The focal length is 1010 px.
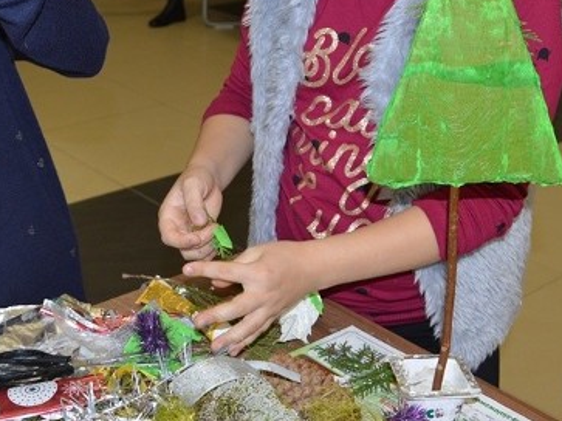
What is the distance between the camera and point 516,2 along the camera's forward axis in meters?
1.12

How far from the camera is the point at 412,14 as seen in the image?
45.7 inches

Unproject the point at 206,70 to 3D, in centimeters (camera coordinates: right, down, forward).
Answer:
(-32, -61, 438)

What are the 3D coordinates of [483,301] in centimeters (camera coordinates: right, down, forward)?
(25, 11, 126)

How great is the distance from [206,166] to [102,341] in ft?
1.08

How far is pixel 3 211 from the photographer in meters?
1.30

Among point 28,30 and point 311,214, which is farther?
point 311,214

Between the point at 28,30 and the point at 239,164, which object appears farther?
the point at 239,164

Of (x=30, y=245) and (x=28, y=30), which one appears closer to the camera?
(x=28, y=30)

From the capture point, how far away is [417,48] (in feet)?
2.95

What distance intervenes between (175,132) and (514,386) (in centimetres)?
174

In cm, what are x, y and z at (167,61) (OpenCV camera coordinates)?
(-50, -66, 446)

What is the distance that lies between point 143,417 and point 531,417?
1.32 ft

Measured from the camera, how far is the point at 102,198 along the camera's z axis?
3.12 meters

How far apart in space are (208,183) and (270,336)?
0.22 meters

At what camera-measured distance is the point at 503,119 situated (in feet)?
3.01

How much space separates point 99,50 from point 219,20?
13.3ft

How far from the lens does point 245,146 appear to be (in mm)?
1398

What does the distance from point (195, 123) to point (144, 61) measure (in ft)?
2.61

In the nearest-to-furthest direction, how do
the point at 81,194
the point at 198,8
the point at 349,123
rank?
the point at 349,123 < the point at 81,194 < the point at 198,8

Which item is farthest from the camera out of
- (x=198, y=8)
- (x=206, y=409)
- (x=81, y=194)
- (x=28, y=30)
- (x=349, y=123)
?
(x=198, y=8)

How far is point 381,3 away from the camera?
125 cm

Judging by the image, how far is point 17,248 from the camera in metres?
1.31
